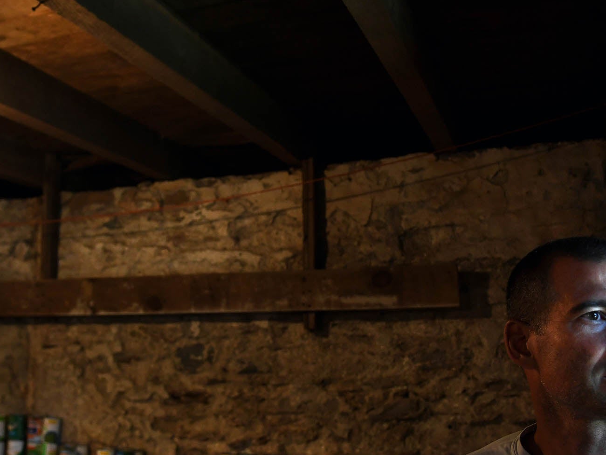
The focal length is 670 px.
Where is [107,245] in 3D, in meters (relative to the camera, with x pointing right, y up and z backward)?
(-1.03, -0.10, -3.46)

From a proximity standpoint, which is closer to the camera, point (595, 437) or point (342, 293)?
point (595, 437)

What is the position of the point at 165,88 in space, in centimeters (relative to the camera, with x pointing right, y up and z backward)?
(-56, 57, -272)

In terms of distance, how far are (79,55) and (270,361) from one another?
1532 millimetres

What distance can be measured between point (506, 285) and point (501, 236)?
20 centimetres

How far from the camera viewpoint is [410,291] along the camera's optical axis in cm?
277

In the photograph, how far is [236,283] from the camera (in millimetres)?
3027

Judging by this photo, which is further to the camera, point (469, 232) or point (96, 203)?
point (96, 203)

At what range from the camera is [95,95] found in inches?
110

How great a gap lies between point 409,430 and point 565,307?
1.76 meters

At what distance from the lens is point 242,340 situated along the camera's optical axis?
10.1 feet

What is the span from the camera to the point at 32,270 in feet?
11.8

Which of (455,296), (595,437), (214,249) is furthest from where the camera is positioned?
(214,249)

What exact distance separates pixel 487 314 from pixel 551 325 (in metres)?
1.61

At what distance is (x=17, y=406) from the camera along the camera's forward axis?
3470 mm

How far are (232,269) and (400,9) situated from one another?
5.42 feet

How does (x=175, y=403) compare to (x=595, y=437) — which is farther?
(x=175, y=403)

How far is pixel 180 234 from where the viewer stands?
332 cm

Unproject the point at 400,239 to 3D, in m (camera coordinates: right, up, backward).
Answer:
(0.43, -0.05, -2.95)

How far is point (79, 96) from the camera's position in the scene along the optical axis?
275 cm

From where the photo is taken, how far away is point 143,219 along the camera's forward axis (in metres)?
3.41

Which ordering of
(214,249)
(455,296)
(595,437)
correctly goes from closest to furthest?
(595,437)
(455,296)
(214,249)

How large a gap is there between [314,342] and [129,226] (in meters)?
1.18
